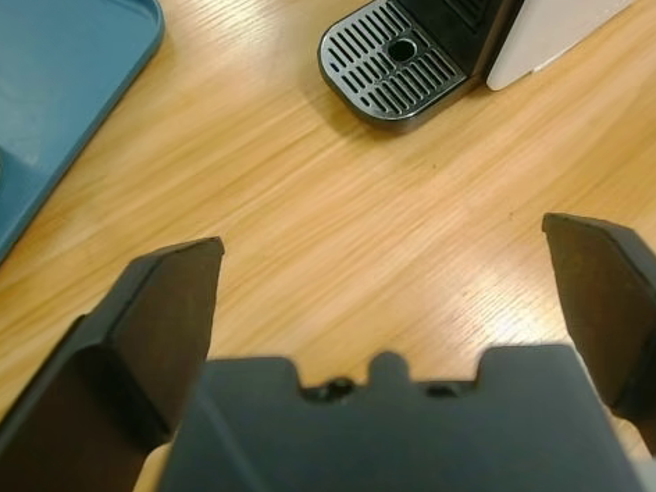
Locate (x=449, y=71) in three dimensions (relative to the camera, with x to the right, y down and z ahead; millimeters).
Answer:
(79, -114, 268)

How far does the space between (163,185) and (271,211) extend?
68mm

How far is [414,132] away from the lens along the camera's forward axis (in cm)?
28.4

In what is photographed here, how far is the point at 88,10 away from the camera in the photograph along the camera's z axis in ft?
1.023

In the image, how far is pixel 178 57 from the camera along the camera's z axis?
0.993 feet

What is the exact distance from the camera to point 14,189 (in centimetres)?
27.2

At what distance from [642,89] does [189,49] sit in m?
0.334

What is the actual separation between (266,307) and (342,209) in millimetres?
78

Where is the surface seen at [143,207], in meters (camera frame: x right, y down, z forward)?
(-0.111, -0.023, 0.270)

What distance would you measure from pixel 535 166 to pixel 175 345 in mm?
265

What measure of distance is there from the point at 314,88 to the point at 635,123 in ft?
0.778

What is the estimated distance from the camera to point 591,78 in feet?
0.973

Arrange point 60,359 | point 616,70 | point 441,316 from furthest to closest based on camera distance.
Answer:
point 616,70 → point 441,316 → point 60,359

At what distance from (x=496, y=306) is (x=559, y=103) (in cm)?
16.3

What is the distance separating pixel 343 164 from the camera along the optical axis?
0.277m

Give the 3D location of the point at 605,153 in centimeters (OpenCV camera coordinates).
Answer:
(19.9, -6.7, 27.7)

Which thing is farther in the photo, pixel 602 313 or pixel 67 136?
pixel 67 136

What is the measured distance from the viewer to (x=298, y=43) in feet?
1.004

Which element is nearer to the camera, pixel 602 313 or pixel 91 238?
pixel 602 313

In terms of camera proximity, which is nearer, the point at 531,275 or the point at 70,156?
the point at 531,275

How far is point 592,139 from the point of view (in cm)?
28.1

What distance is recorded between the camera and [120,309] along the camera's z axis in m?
0.082

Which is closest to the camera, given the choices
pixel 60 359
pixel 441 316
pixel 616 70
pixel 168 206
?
pixel 60 359
